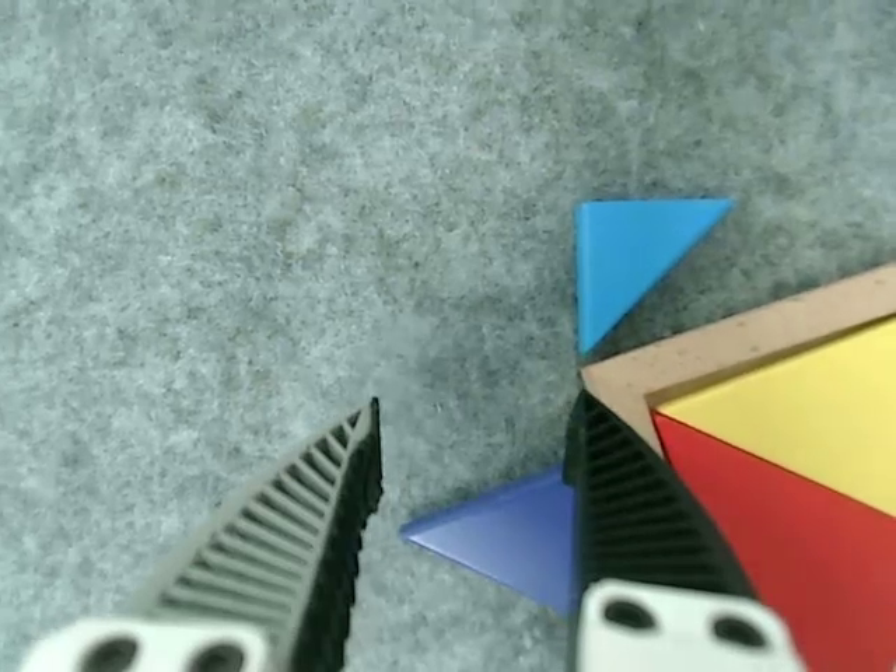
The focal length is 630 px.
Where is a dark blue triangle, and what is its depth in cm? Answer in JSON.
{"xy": [511, 541], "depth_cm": 14.5}
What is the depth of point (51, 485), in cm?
16.5
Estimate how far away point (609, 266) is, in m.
0.144
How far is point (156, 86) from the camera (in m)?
0.169
